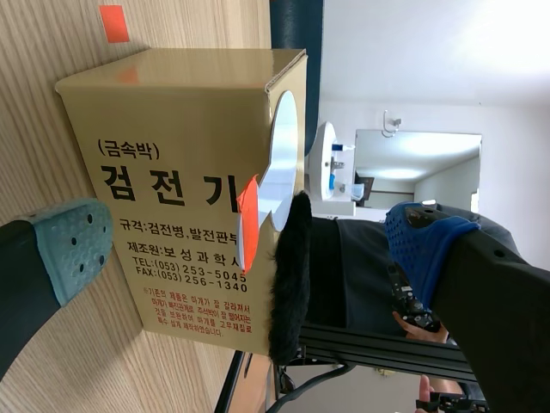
line length the surface at (498, 146) to the surface at (289, 151) (metres): 2.789
3D dist the surface at (465, 35) to the surface at (248, 140) (metres): 1.957
nearer of the surface at (289, 151) and the surface at (518, 118): surface at (289, 151)
the surface at (498, 146) camera depth (metres): 2.417
the surface at (103, 157) depth (from camera) (metres): 0.159
